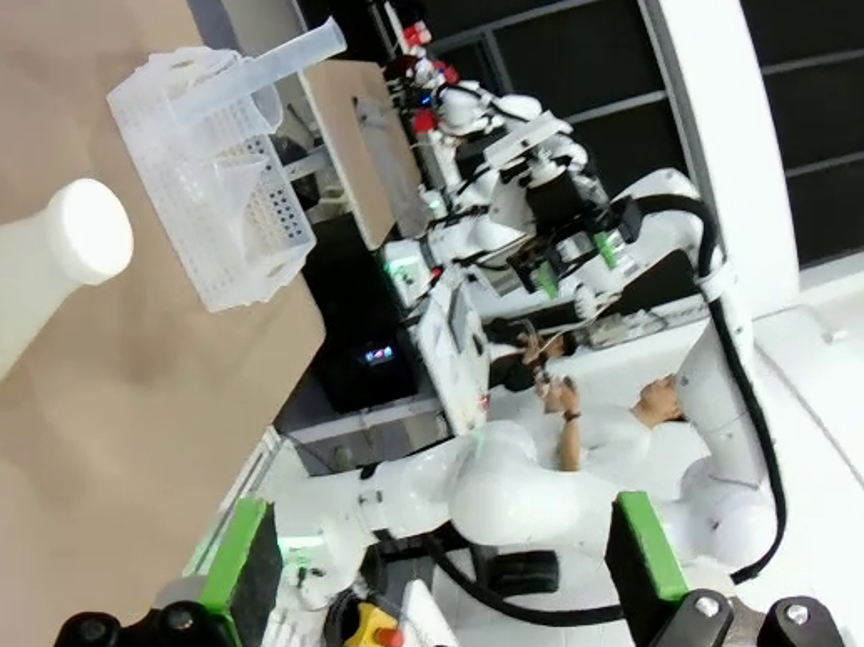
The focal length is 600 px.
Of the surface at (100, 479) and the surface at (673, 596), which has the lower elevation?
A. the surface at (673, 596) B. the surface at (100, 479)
B. the surface at (100, 479)
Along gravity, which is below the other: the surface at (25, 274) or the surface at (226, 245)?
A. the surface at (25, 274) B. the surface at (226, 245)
B. the surface at (226, 245)
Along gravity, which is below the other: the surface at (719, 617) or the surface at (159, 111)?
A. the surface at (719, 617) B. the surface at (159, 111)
B. the surface at (159, 111)
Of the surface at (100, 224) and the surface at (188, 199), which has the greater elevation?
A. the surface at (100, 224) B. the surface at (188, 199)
A. the surface at (100, 224)
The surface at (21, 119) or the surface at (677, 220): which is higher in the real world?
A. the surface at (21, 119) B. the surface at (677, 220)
B. the surface at (677, 220)
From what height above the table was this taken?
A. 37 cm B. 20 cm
A. 37 cm
